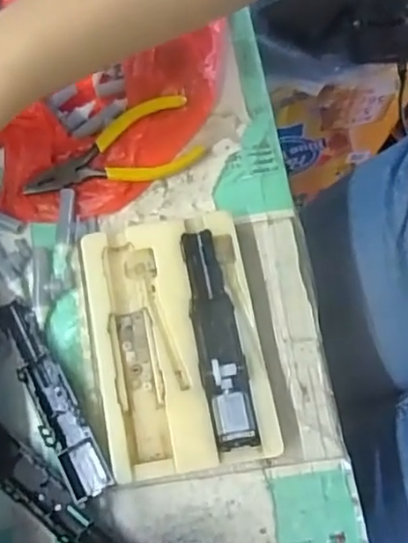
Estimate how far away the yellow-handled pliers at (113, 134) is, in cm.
37.3
